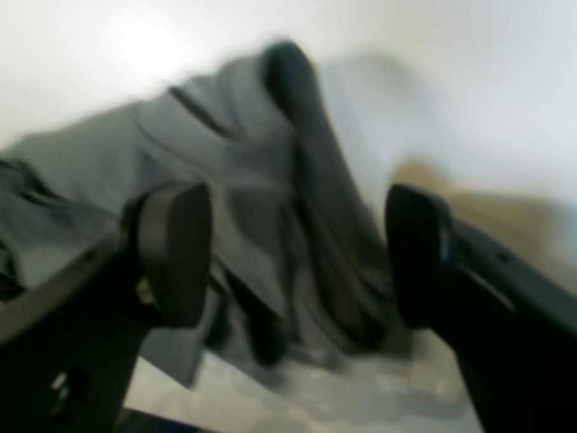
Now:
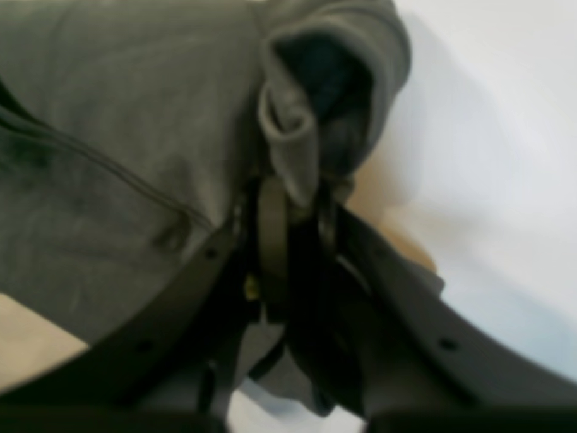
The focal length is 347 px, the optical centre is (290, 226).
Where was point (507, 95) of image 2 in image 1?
[288, 20]
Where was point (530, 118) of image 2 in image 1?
[313, 28]
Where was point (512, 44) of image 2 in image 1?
out of view
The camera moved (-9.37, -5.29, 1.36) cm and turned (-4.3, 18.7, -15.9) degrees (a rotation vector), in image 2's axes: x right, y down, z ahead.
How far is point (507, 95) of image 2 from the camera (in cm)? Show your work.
Match in image 1: (288, 20)
Lens distortion: small
Corrected for the turn = (288, 20) rotated by (4.3, -18.7, 15.9) degrees = (236, -32)
Shift in x = 236 - 507 = -271 px
Pixels from centre = 236 - 290 = -54 px
Depth = (focal length * move right - pixels from centre * move ahead) / shift = (347 * (-9.37) - (-54) * 1.36) / (-271) = (-3251.39 - (-73.44)) / (-271) = -3177.95 / (-271) = 11.7 cm
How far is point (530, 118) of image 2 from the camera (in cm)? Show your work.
Match in image 1: (313, 28)
Lens distortion: small
Corrected for the turn = (313, 28) rotated by (4.3, -18.7, 15.9) degrees = (259, -10)
Shift in x = 259 - 530 = -271 px
Pixels from centre = 259 - 290 = -31 px
Depth = (focal length * move right - pixels from centre * move ahead) / shift = (347 * (-9.37) - (-31) * 1.36) / (-271) = (-3251.39 - (-42.16)) / (-271) = -3209.23 / (-271) = 11.8 cm
